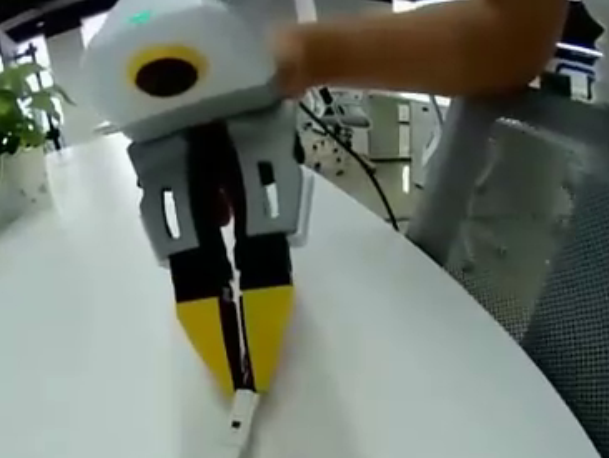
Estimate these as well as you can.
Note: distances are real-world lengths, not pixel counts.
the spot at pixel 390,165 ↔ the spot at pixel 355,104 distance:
732 millimeters
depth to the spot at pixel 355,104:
3517 millimeters
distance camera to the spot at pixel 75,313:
229 millimeters
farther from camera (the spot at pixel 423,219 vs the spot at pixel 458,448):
the spot at pixel 423,219
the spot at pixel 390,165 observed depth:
3684 millimeters
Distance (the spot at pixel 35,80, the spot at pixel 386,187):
2826 millimeters
